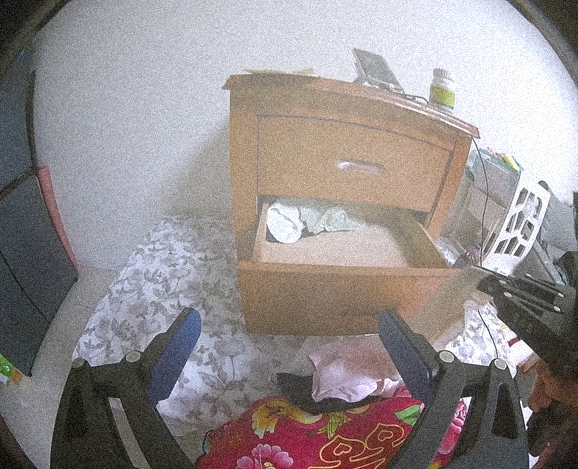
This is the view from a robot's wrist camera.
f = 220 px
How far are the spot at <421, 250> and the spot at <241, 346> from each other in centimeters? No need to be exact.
About 46 cm apart.

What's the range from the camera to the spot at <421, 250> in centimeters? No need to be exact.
The spot at <421, 250> sits about 44 cm away.

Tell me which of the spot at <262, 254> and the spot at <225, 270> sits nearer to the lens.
The spot at <262, 254> is closest.

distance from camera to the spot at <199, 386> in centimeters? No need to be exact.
It's roughly 36 cm from the lens.

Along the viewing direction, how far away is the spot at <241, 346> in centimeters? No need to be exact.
Depth: 45 cm.

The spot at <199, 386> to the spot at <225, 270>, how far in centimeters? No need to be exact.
approx 34 cm

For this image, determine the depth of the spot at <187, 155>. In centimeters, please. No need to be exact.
It's roughly 72 cm from the lens.

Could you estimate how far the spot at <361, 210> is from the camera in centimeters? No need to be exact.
It's roughly 53 cm from the lens.

